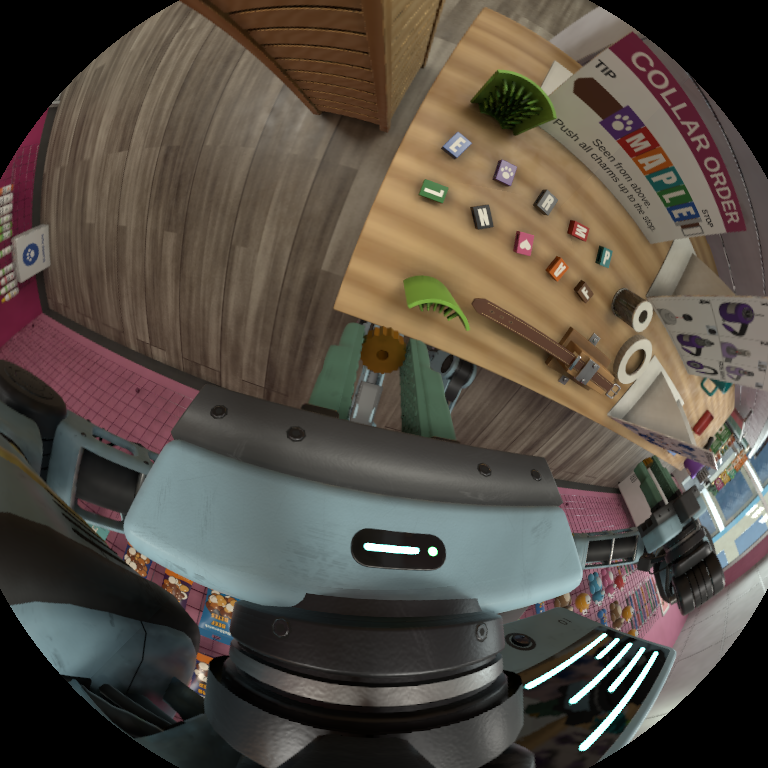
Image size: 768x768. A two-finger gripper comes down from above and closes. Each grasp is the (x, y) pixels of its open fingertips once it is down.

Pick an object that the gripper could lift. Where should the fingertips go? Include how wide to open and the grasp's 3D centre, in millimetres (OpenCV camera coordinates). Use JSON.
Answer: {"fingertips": [[622, 327], [639, 289]], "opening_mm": 76, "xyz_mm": [415, -126, 288]}

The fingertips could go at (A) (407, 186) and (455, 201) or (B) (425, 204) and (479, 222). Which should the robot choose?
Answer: A

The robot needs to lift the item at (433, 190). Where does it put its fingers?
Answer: [[426, 207], [438, 176]]

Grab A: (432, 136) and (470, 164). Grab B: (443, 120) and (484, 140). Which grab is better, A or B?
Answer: A

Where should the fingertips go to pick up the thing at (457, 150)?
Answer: [[441, 135], [469, 158]]

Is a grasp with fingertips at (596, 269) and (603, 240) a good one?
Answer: Yes

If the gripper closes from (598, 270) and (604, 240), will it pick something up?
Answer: Yes

